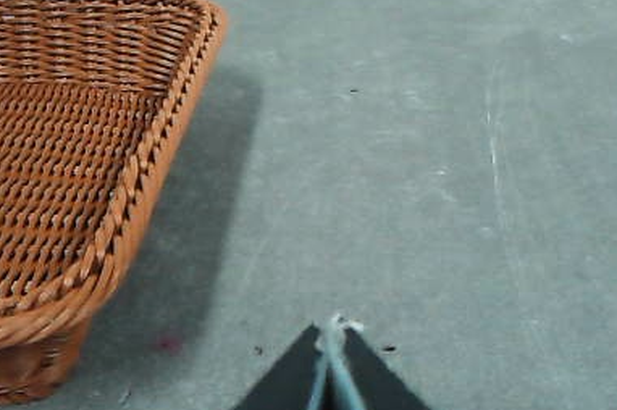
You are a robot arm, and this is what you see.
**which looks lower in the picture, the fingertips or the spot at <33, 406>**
the spot at <33, 406>

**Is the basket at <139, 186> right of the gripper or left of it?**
left

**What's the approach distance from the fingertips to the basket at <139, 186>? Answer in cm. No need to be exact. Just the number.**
14

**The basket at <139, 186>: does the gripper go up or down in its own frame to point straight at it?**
down

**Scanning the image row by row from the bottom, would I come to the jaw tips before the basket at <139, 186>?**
yes

